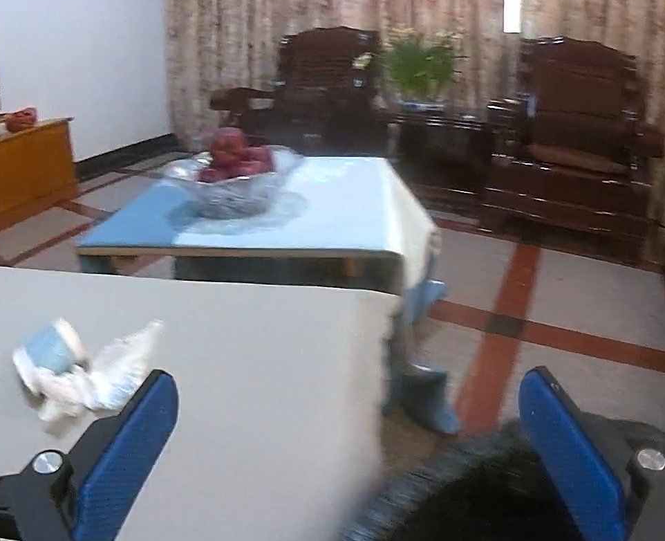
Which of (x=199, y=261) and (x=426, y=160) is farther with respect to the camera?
(x=426, y=160)

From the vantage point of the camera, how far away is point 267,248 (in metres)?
0.633

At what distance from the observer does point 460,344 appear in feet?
3.887

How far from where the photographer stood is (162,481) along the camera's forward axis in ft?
0.902

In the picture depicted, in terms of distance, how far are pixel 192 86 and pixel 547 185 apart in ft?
10.434

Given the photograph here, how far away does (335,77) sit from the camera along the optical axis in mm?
2567

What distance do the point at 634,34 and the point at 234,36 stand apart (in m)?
2.960

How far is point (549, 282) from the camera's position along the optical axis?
1.465 m

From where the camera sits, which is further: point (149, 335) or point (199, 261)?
point (199, 261)

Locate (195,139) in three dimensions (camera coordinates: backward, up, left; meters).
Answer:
(-3.737, 1.224, 1.307)

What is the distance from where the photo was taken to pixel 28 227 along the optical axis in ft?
7.216

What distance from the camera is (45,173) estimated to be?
244.3 cm

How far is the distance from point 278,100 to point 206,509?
285.3cm

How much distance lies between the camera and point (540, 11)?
6.318 feet

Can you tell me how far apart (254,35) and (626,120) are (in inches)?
108.19

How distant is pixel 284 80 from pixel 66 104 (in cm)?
180.3

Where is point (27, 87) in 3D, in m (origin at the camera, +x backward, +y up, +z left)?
(-2.358, 1.327, 2.307)

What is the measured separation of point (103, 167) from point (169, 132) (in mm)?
863

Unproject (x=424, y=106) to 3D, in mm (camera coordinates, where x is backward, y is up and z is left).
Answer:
(-2052, 850, -476)

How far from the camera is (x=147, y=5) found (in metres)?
3.108

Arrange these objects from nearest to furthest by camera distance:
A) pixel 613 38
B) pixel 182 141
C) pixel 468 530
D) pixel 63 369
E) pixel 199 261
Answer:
pixel 468 530
pixel 63 369
pixel 199 261
pixel 613 38
pixel 182 141

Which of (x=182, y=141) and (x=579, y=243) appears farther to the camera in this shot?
(x=182, y=141)

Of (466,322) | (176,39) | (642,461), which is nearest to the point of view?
(642,461)
